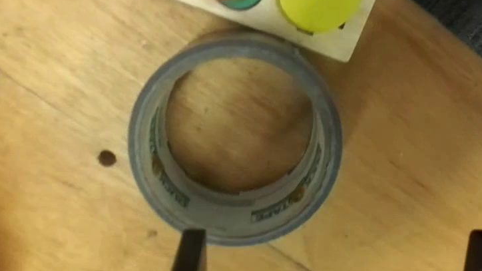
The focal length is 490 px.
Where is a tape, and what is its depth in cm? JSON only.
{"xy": [247, 217], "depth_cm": 23.2}
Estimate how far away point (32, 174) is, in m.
0.262
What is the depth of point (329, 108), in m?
0.197
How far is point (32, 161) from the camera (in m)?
0.260
